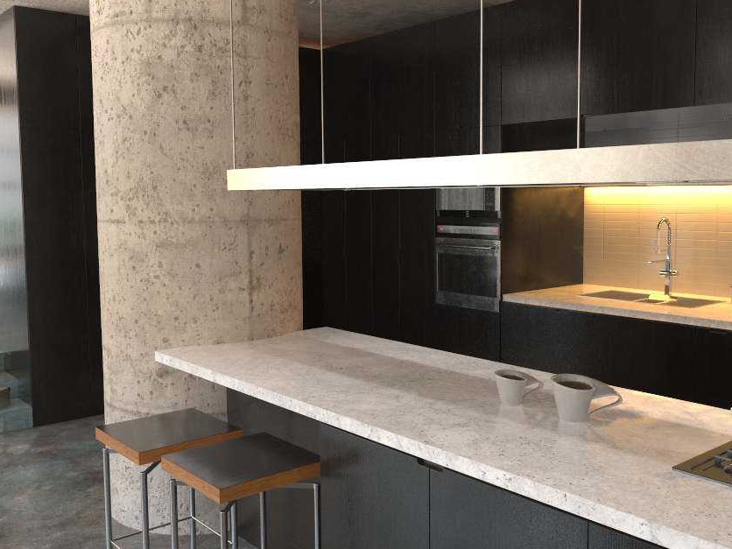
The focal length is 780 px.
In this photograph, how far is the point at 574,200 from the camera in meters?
6.11

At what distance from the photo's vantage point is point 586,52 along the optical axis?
491cm

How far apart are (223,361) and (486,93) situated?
10.2 ft

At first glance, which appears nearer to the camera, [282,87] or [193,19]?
[193,19]

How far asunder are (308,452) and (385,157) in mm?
3914

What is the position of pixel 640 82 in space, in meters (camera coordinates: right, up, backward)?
(1.66, 1.16, -4.63)

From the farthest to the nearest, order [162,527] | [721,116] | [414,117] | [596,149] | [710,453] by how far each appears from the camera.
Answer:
[414,117], [721,116], [162,527], [710,453], [596,149]

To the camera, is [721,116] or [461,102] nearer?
[721,116]

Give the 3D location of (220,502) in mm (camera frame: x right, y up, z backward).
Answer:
(-486, -760, -2624)

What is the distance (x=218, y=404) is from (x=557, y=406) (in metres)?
1.95

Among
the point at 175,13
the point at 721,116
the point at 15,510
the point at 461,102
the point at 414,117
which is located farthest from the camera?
the point at 414,117

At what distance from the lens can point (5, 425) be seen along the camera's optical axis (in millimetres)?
5658

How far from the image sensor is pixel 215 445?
308 cm

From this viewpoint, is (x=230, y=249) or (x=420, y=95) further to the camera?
(x=420, y=95)

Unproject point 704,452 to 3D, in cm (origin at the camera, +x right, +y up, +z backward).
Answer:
(95, -50, -215)

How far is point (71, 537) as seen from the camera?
12.8 ft

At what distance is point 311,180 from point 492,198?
2.87 metres

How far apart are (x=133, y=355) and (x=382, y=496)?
1.91m

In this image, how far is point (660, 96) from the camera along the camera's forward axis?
14.9 feet

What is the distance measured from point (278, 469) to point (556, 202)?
385cm

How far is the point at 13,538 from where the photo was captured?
3.90 metres

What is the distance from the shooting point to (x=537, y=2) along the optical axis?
518cm

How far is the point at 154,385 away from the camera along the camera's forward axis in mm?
3857
